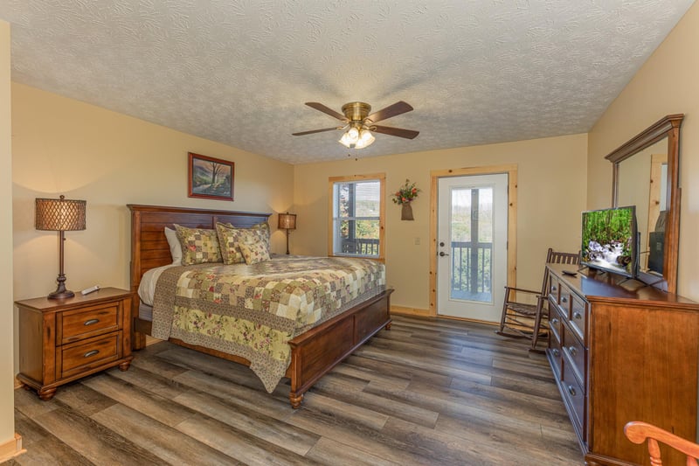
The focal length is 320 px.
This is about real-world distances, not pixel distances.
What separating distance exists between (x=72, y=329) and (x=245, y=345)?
54.4 inches

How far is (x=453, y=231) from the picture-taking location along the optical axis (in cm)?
462

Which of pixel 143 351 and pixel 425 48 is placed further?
pixel 143 351

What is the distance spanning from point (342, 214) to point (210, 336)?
3.30 m

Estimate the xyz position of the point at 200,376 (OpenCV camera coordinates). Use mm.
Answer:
(-1321, 1271, 2822)

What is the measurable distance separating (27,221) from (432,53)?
3.46 m

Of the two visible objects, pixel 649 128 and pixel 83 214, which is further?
pixel 83 214

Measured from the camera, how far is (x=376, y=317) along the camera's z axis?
3.72 m

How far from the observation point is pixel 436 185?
470cm

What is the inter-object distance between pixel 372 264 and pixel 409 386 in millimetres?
1501

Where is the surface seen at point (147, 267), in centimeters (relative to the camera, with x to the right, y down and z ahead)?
(-216, 37, 341)

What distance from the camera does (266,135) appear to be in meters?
3.96

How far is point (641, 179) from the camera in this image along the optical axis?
228cm

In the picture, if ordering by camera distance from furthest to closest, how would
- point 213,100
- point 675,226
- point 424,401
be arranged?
point 213,100, point 424,401, point 675,226

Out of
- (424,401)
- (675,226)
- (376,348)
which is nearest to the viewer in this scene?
(675,226)

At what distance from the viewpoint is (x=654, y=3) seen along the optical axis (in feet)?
5.31

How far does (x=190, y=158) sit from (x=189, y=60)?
199cm

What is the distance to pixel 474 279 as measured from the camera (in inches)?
178

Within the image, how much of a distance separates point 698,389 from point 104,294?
13.5ft

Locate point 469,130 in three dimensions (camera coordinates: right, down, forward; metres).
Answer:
(1.41, -1.20, 3.75)

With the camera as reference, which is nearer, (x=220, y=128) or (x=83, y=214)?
(x=83, y=214)

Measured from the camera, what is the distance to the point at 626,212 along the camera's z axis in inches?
83.3

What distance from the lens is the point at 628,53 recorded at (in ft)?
6.84
